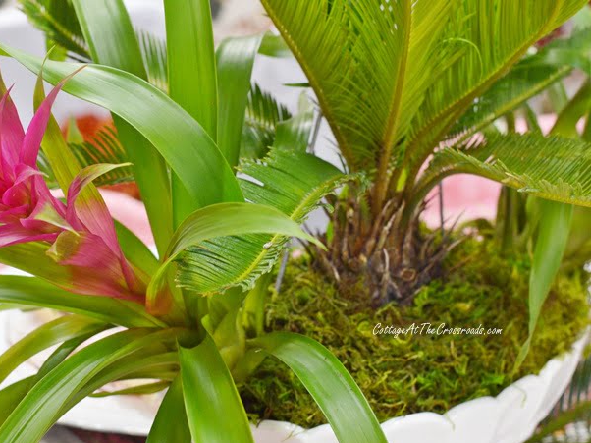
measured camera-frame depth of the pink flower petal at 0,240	23.0 inches
